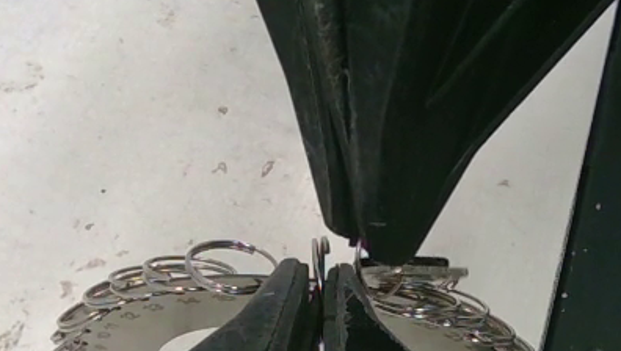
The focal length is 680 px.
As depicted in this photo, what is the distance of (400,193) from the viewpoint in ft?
0.388

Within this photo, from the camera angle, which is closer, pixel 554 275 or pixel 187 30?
pixel 554 275

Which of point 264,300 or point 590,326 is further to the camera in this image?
point 590,326

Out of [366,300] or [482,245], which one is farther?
[482,245]

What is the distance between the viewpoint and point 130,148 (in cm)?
36.0

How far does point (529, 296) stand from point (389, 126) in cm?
24.7

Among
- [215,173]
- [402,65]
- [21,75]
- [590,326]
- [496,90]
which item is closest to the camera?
[402,65]

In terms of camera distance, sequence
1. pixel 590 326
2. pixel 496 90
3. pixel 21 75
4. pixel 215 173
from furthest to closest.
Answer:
pixel 21 75
pixel 215 173
pixel 590 326
pixel 496 90

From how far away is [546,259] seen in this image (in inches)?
13.21

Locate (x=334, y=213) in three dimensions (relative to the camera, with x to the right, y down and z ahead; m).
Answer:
(0.005, 0.008, 0.132)

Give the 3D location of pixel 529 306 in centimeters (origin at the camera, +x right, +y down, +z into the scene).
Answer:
(10.6, 6.3, 32.2)

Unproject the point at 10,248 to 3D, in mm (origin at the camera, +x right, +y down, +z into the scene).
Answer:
(-142, 35, 327)

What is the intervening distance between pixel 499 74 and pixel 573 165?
0.884ft

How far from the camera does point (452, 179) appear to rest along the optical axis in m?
0.131

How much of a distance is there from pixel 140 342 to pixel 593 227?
0.845 feet

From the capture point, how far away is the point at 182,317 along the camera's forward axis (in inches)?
6.41

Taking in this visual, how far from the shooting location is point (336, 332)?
0.328ft

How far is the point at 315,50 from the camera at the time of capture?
0.107 m

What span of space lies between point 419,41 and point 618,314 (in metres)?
0.277

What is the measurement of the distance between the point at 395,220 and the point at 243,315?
1.32 inches

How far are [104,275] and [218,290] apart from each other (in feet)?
0.607

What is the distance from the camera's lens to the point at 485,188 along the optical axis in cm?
35.6

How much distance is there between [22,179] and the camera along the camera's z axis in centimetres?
34.7
